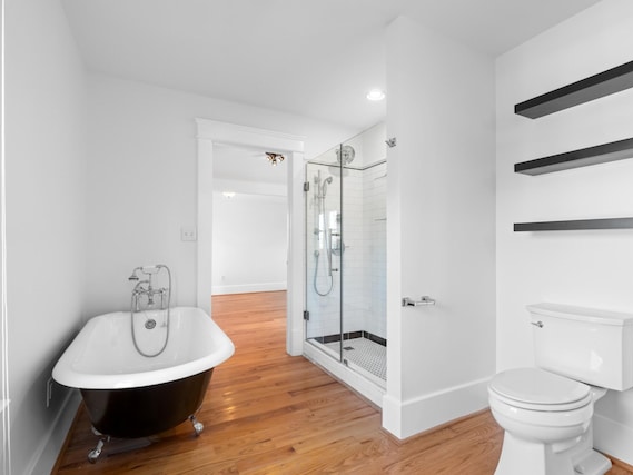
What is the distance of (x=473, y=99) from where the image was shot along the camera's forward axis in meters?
2.29

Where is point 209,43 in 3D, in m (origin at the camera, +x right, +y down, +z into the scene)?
(-0.72, -1.31, 2.32)

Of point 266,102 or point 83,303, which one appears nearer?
point 83,303

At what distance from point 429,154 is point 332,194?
1334 mm

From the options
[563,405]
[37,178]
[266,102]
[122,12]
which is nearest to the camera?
[563,405]

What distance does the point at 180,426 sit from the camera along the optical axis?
2126 mm

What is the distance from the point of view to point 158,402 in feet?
5.34

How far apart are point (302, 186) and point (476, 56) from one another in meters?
1.86

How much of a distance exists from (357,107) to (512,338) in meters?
2.38

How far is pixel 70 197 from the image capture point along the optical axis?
7.45 ft

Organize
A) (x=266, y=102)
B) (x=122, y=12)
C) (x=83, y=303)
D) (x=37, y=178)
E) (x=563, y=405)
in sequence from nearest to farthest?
(x=563, y=405)
(x=37, y=178)
(x=122, y=12)
(x=83, y=303)
(x=266, y=102)

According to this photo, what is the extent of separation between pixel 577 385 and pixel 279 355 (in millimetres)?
2491

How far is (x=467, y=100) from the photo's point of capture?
7.45ft

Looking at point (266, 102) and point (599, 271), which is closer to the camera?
point (599, 271)

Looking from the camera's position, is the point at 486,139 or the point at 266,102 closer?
the point at 486,139

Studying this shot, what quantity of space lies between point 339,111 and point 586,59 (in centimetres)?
199

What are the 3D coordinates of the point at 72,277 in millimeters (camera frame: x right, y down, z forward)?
(-1618, 266, 2322)

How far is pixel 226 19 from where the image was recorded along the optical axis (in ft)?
6.80

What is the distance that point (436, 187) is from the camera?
6.99 feet

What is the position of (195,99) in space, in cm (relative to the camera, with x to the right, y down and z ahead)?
(-107, -122, 305)

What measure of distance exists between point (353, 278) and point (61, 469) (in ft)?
7.64

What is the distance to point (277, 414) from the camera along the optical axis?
2248 mm

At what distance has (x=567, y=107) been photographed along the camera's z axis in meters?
1.95
